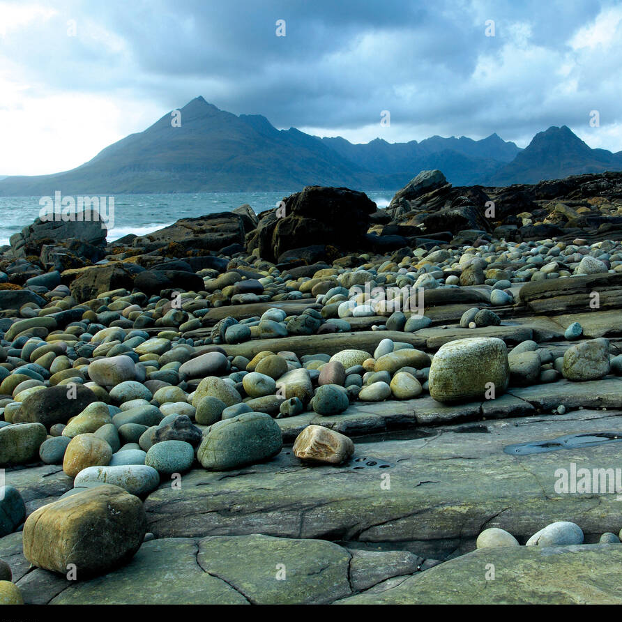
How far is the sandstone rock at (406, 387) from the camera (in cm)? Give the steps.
Edges: (389, 386), (421, 386)
Actual size: about 23.3 cm
Apparent size = 421 - 389 = 32 px
Focal length: about 590 px
Distance = focal length * actual size / apparent size = 590 * 23.3 / 32 = 429.6 cm
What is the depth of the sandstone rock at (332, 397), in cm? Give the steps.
Edges: (310, 402), (349, 402)
Actual size: about 26.5 cm
Apparent size = 349 - 310 = 39 px
Distance = focal length * actual size / apparent size = 590 * 26.5 / 39 = 400.9 cm
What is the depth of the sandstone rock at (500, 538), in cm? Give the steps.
Edges: (475, 545), (519, 542)
Actual size: about 16.2 cm
Apparent size = sqrt((519 - 475)^2 + (545 - 542)^2) = 44 px
Distance = focal length * actual size / apparent size = 590 * 16.2 / 44 = 217.2 cm
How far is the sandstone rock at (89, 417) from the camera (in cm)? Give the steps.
Edges: (62, 435), (108, 406)
Actual size: about 33.6 cm
Apparent size = sqrt((108 - 62)^2 + (435 - 406)^2) = 54 px
Distance = focal length * actual size / apparent size = 590 * 33.6 / 54 = 367.1 cm
